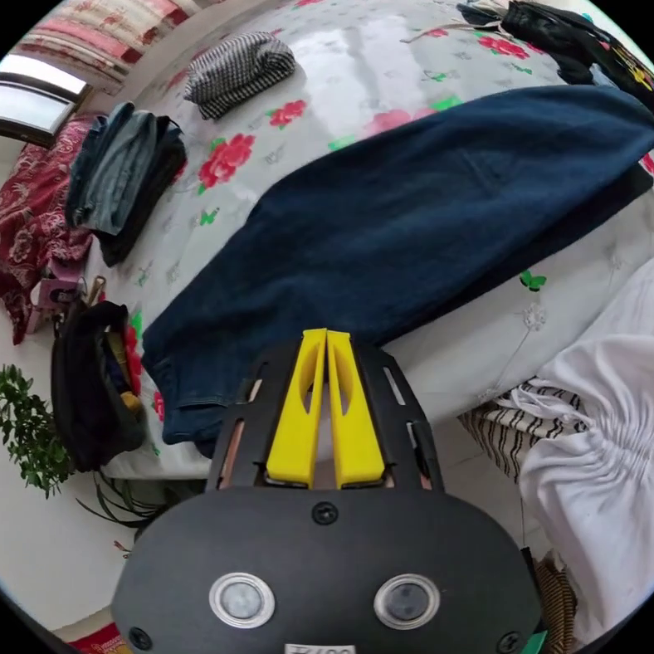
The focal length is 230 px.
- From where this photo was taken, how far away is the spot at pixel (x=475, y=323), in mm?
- 270 millimetres
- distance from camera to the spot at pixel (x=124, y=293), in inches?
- 22.0 inches
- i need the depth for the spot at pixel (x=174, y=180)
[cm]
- 51.4 centimetres
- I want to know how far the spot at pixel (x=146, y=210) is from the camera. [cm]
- 52.2 centimetres
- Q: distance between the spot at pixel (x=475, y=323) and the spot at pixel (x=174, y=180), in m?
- 0.799 metres
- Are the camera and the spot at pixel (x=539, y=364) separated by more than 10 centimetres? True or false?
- true
